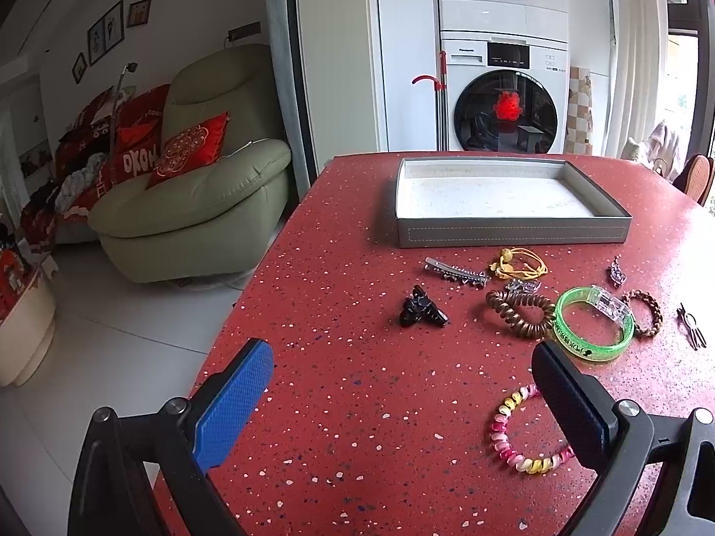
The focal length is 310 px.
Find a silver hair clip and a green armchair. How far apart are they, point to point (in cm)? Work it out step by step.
Silver hair clip: at (448, 272), depth ≈ 29.0 cm
Green armchair: at (210, 220), depth ≈ 92.0 cm
Offset across the image ≈ 71.8 cm
Depth offset = 92.0 − 29.0 = 63.0 cm
Straight-line distance = √(offset across the image² + depth offset²) = √(71.8² + 63.0²) = 95.5 cm
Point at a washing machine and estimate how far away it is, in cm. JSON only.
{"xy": [507, 87], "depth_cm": 118.2}
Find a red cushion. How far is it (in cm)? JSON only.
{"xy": [196, 148], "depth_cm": 108.6}
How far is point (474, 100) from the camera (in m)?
1.237
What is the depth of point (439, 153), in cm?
62.3
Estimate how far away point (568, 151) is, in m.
1.363
